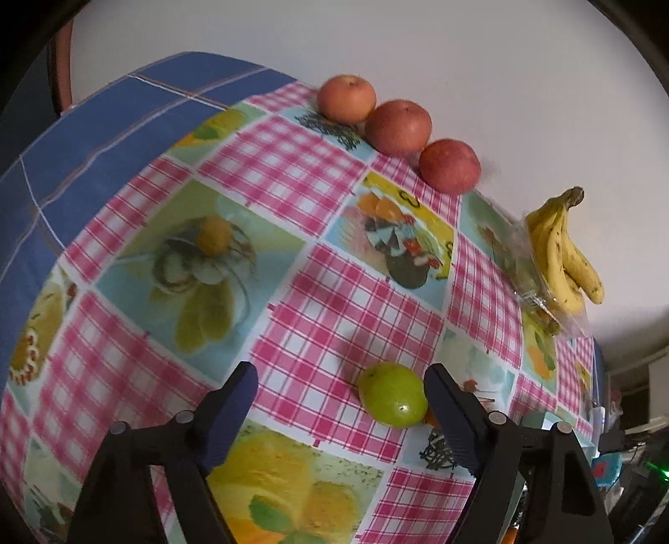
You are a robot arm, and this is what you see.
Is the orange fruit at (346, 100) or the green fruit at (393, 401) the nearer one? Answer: The green fruit.
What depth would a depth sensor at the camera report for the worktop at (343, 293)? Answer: 18.1 centimetres.
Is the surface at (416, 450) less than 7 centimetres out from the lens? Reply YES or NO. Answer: NO.
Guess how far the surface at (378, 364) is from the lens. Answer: 14.7 centimetres.
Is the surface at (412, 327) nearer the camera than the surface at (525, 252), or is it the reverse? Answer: The surface at (412, 327).
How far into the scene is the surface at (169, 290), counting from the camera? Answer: 13.7 centimetres.
